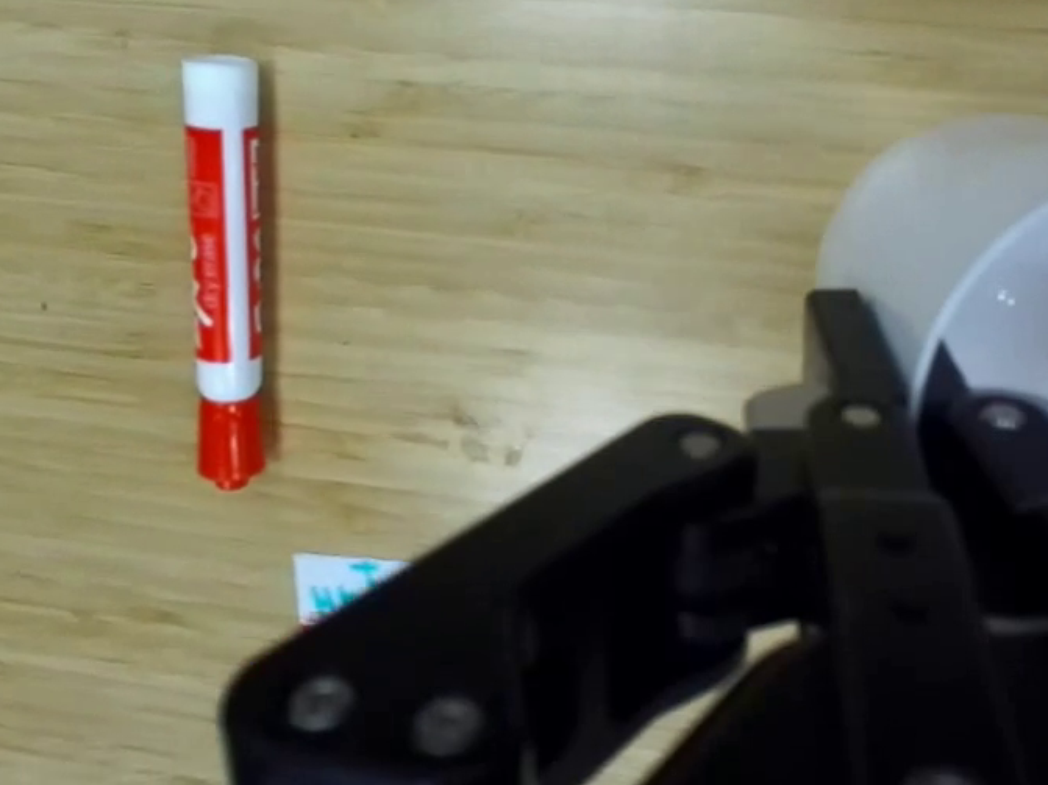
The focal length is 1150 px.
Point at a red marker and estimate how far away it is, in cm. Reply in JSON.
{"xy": [217, 78], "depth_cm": 29.6}
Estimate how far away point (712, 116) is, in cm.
29.2
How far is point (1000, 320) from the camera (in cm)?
22.0
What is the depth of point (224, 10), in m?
0.306
